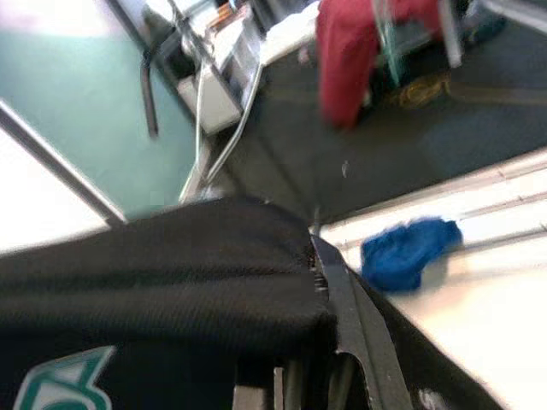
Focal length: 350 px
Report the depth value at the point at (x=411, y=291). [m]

About 0.916 metres.

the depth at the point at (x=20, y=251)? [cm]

About 10.9 centimetres.

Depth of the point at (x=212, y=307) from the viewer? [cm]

About 7.0 centimetres.

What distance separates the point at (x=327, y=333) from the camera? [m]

About 0.070 metres.

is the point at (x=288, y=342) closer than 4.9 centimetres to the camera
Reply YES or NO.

NO.

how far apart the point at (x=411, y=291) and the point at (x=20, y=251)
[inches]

About 37.4 inches.

